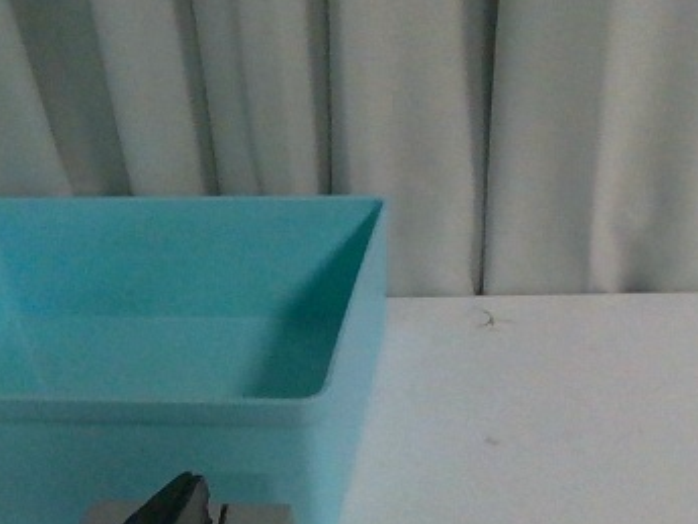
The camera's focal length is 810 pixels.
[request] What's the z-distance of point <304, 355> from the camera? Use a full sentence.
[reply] Along the camera's viewing axis, point <304, 355> is 23.5 inches out.
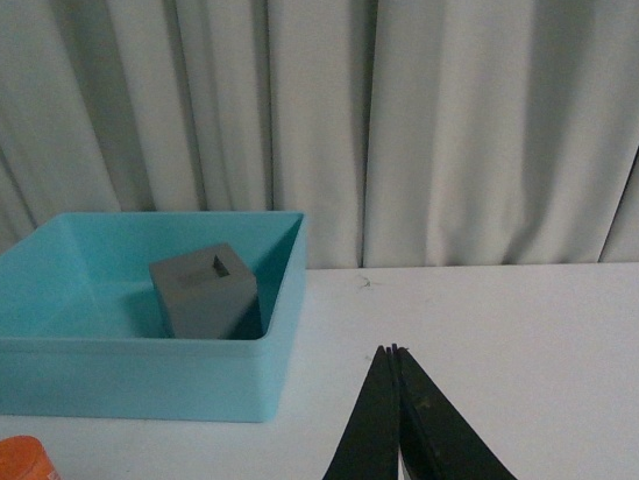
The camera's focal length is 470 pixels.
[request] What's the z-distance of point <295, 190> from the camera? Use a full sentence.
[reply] Along the camera's viewing axis, point <295, 190> is 22.6 inches out.
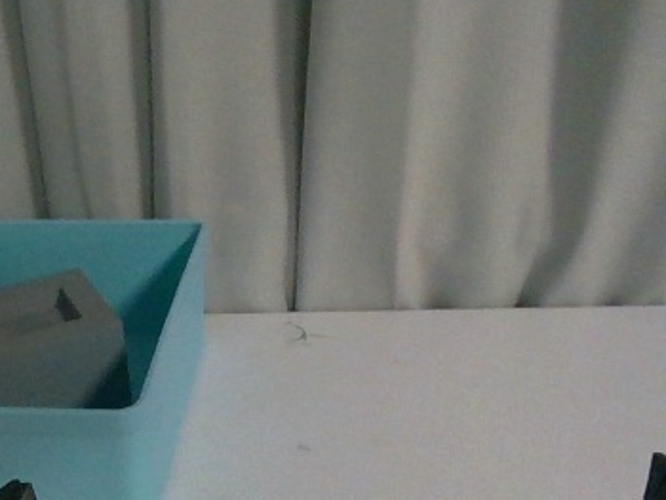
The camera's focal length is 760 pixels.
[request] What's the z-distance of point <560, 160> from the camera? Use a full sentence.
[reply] Along the camera's viewing axis, point <560, 160> is 24.5 inches out.
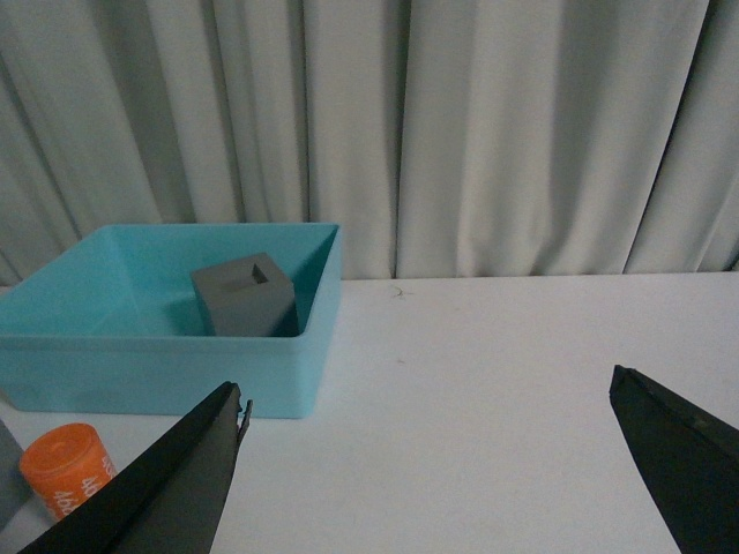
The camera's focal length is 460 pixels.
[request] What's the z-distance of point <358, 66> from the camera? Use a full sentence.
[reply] Along the camera's viewing axis, point <358, 66> is 19.7 inches out.
